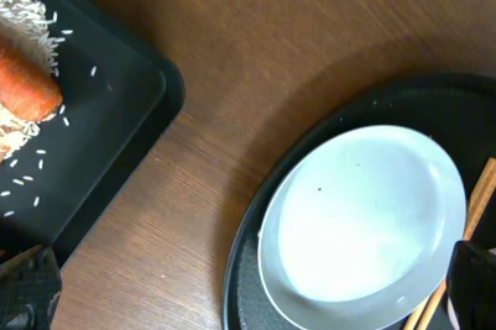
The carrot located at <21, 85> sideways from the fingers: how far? 13.3 cm left
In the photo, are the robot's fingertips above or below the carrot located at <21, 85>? Below
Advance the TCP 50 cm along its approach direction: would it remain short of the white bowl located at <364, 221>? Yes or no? No
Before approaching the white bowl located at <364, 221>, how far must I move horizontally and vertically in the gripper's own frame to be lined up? 9.2 cm right; 15.4 cm down
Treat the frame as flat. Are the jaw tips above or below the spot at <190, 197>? Below
